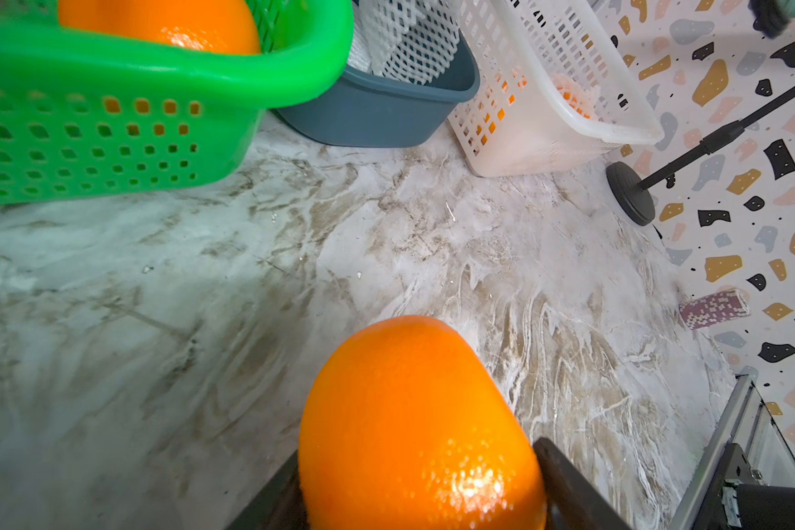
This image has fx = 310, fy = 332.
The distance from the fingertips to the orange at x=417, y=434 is 32 millimetres.
